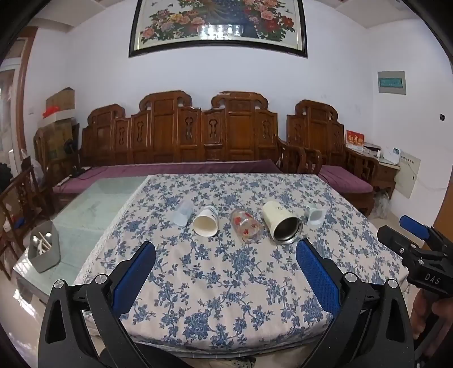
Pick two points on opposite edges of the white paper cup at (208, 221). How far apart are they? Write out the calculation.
Physical size ≈ 6.9 cm
Endpoints: (193, 221), (218, 221)
Size in pixels = 218 − 193 = 25 px
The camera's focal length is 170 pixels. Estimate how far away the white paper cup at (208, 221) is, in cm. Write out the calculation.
Distance = focal length × physical size ÷ size in pixels = 170 × 6.9 ÷ 25 = 46.9 cm
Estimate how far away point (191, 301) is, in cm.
30.0
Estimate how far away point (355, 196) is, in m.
1.076
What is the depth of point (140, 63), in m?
1.212
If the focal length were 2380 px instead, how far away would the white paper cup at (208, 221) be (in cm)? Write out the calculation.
Distance = focal length × physical size ÷ size in pixels = 2380 × 6.9 ÷ 25 = 656.9 cm
